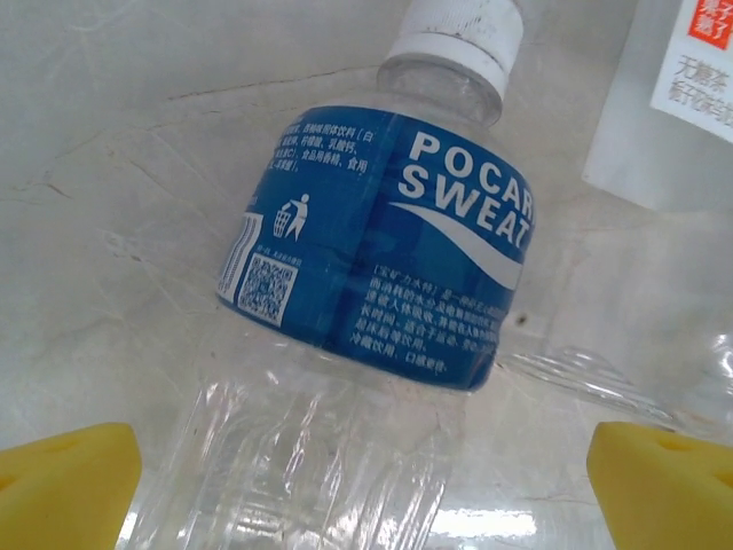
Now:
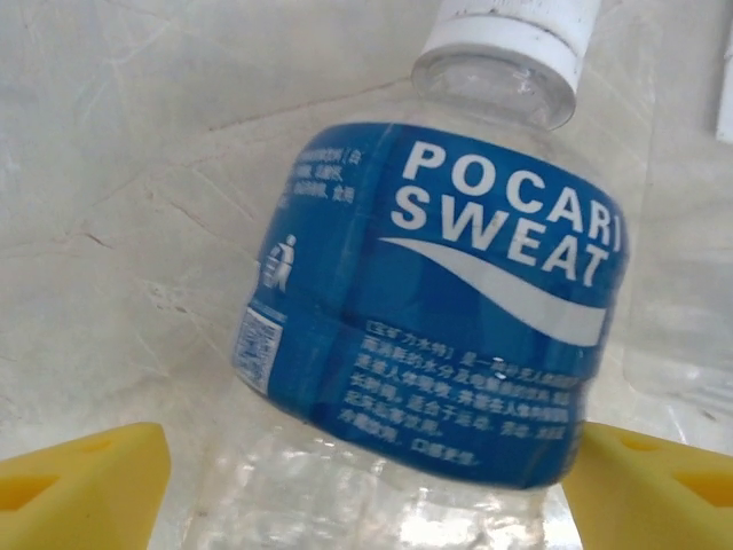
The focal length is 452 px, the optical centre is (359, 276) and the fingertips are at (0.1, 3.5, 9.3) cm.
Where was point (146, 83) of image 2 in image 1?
[111, 51]
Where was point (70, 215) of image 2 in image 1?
[32, 166]
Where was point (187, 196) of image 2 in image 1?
[146, 156]
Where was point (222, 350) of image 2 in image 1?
[172, 295]
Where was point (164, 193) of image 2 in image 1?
[124, 152]
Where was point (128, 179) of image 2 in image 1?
[91, 137]
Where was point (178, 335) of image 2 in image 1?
[132, 281]
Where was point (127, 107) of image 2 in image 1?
[92, 71]
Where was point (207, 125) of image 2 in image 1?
[167, 94]
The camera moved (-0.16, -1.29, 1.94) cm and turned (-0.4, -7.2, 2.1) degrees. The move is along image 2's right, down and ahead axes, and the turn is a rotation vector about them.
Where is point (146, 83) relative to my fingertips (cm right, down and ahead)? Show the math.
In image 1: (111, 51)
Lens distortion: small
Without the rotation = (111, 51) rotated by (0.4, 7.2, -2.1) degrees = (172, 68)
Parallax in x = 172 − 146 = 26 px
Pixels from centre = 172 − 359 = -187 px
Depth = (focal length × move right − pixels from centre × move ahead) ÷ parallax = (452 × (-0.16) − (-187) × 1.94) ÷ 26 = (-72.32 − (-362.78)) ÷ 26 = 290.46 ÷ 26 = 11.2 cm
Right of the camera ≈ -5.4 cm
Down from the camera ≈ -4.9 cm
Offset = (right, down, depth) − fingertips = (-5.4, -4.9, 11.2) − (0.1, 3.5, 9.3) = (-5.5, -8.4, 1.9) cm
Between the fingers? no
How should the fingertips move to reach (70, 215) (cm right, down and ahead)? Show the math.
In image 1: (32, 166)
Lens distortion: small
Without the rotation = (32, 166) rotated by (0.4, 7.2, -2.1) degrees = (108, 181)
Parallax in x = 108 − 70 = 38 px
Pixels from centre = 108 − 359 = -251 px
Depth = (focal length × move right − pixels from centre × move ahead) ÷ parallax = (452 × (-0.16) − (-251) × 1.94) ÷ 38 = (-72.32 − (-486.94)) ÷ 38 = 414.62 ÷ 38 = 10.9 cm
Right of the camera = (x − centre x) × depth ÷ focal length = (70 − 359) × 10.9 ÷ 452 = -7.0 cm
Down from the camera = (y − centre y) × depth ÷ focal length = (215 − 276) × 10.9 ÷ 452 = -1.5 cm
Offset = (right, down, depth) − fingertips = (-7.0, -1.5, 10.9) − (0.1, 3.5, 9.3) = (-7.1, -5.0, 1.6) cm
Between the fingers? no
